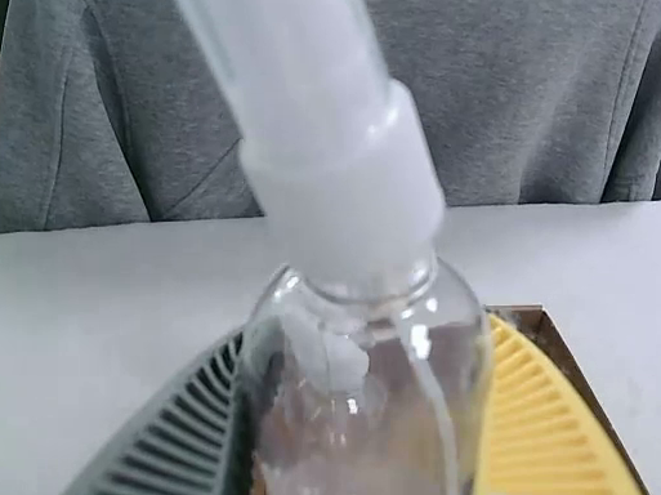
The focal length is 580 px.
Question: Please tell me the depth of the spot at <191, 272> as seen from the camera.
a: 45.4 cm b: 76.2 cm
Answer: a: 45.4 cm

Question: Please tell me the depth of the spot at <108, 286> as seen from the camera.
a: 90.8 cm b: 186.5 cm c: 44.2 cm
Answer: c: 44.2 cm

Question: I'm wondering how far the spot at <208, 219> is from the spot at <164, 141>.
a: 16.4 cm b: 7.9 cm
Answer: b: 7.9 cm

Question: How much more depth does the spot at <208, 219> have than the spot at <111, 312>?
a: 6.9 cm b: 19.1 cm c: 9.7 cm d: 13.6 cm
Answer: c: 9.7 cm

